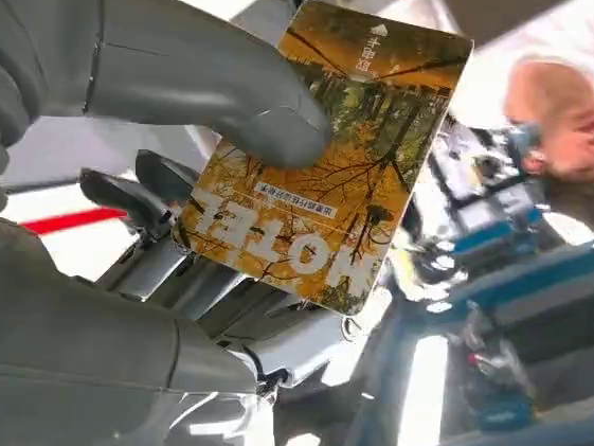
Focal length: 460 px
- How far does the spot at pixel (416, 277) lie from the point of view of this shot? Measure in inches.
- About 84.4 inches
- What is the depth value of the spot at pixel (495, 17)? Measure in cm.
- About 27.7 centimetres
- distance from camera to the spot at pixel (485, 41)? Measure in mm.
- About 280 millimetres
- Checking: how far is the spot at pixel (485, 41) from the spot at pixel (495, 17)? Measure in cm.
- About 1.5 centimetres
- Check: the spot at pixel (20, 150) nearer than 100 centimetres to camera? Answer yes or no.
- No
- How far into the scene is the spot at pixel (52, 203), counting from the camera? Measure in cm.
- About 309.3 centimetres
